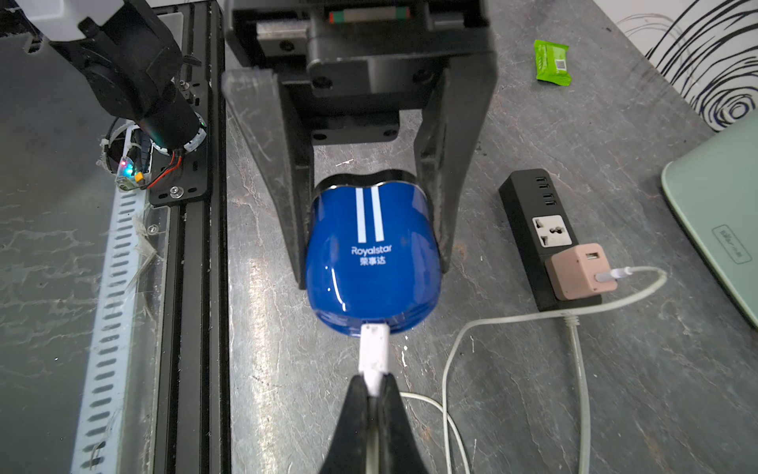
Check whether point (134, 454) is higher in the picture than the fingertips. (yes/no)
No.
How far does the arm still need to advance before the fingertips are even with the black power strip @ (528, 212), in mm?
Along the gripper's pointing direction, the black power strip @ (528, 212) lies ahead of the fingertips by 220 millimeters.
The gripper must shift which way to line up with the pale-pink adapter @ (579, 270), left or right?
In this image, the pale-pink adapter @ (579, 270) sits on the gripper's right.
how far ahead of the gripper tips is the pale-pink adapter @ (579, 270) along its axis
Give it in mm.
The forward distance from the fingertips along the gripper's axis to the pale-pink adapter @ (579, 270) is 136 millimeters.
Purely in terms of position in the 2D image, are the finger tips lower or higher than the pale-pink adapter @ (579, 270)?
The finger tips are lower in the 2D image.
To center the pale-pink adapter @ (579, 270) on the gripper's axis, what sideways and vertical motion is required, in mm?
To center the pale-pink adapter @ (579, 270) on the tool axis, the gripper moves 182 millimeters right and 42 millimeters down.
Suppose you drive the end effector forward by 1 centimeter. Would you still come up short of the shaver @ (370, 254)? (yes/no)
yes
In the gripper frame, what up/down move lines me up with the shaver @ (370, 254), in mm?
The gripper's vertical error to the shaver @ (370, 254), expressed in its own frame, is 39 millimeters up.
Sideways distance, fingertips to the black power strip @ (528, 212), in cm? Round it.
Compared with the fingertips, the black power strip @ (528, 212) sits off to the side by 18 centimeters right.
